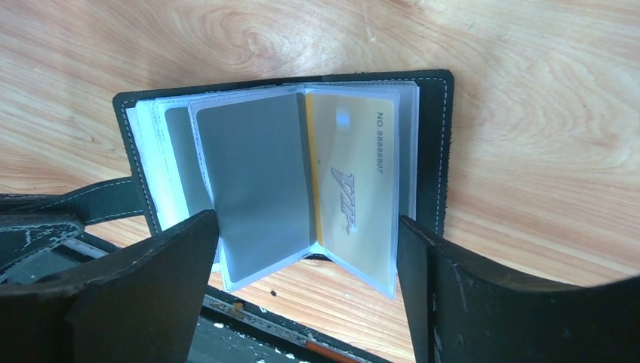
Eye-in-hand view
Seen from the camera, of the spot at pixel (171, 82) and the spot at pixel (201, 170) the further one is the spot at pixel (171, 82).
The picture puts the spot at pixel (80, 219) at a depth of 0.157m.
From the camera's viewpoint, the closer of the spot at pixel (130, 70) and the spot at pixel (330, 91) is the spot at pixel (330, 91).
The 3D distance between the spot at pixel (330, 91) and the spot at pixel (365, 264) comes to 0.077m.
From where the picture was taken, the spot at pixel (250, 195) is about 0.140m away.
